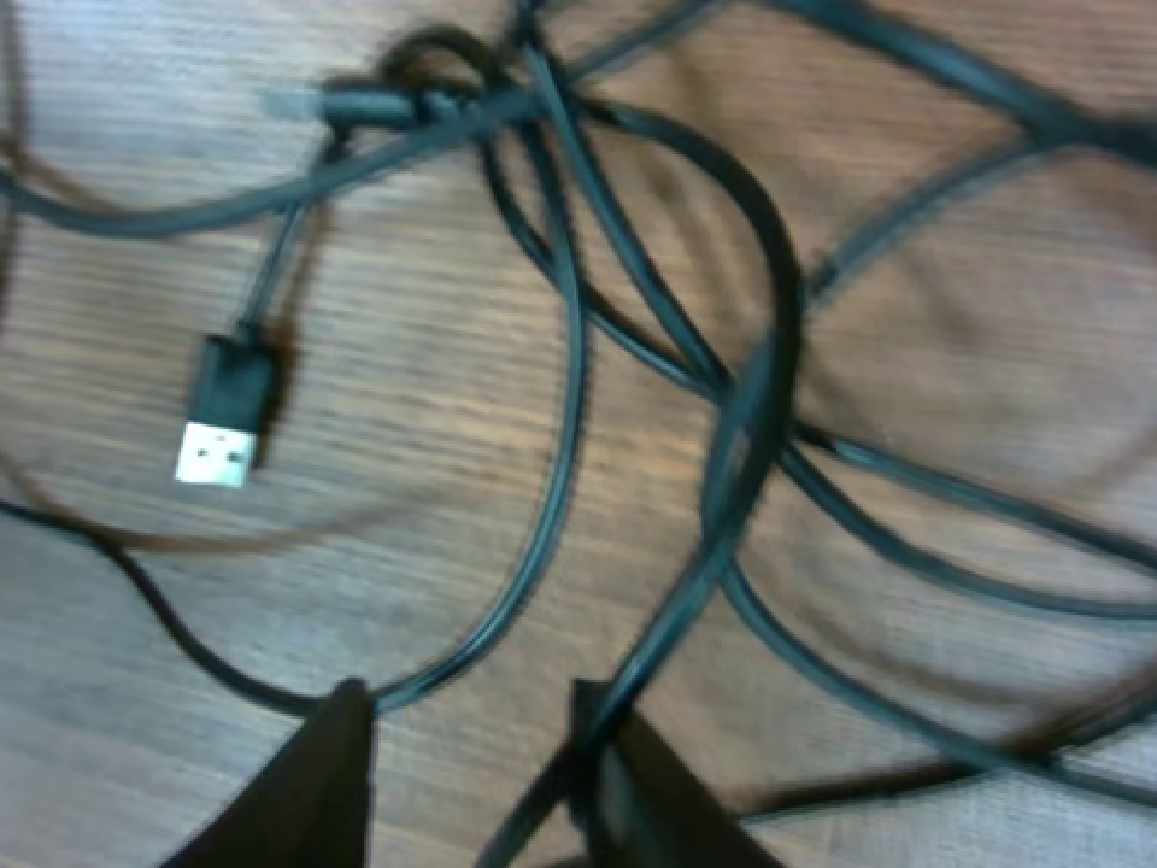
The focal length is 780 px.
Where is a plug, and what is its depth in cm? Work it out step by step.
Pixel: (235, 382)
Edge pixels: (209, 484), (247, 332)
Size in pixels = sqrt((247 - 209)^2 + (484 - 332)^2) = 157 px
Actual size: about 3.1 cm
Depth = focal length * actual size / size in pixels = 780 * 3.1 / 157 = 15.4 cm
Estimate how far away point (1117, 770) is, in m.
0.127
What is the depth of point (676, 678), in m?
0.143
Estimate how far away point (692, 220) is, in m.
0.124
